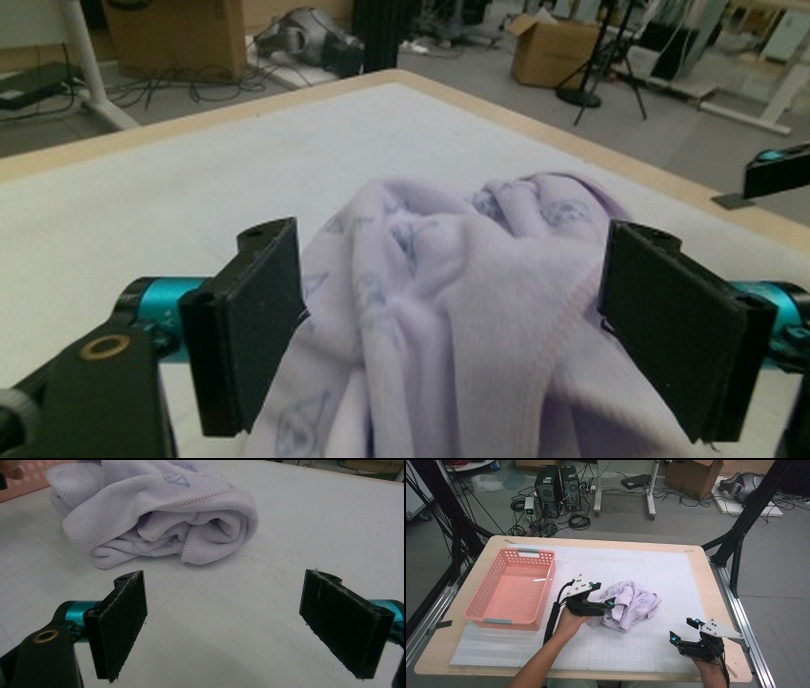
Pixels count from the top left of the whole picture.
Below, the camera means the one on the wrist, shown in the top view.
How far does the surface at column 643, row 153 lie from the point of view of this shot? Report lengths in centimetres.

Close to 202.4 centimetres.

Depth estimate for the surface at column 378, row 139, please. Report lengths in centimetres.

Roughly 40.0 centimetres.

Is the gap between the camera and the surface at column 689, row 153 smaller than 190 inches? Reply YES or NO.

YES.

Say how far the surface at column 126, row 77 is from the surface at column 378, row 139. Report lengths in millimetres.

Just about 2123 millimetres.

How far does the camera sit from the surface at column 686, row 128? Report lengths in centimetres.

The depth is 240.4 centimetres.

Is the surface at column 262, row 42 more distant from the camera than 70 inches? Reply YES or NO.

YES.

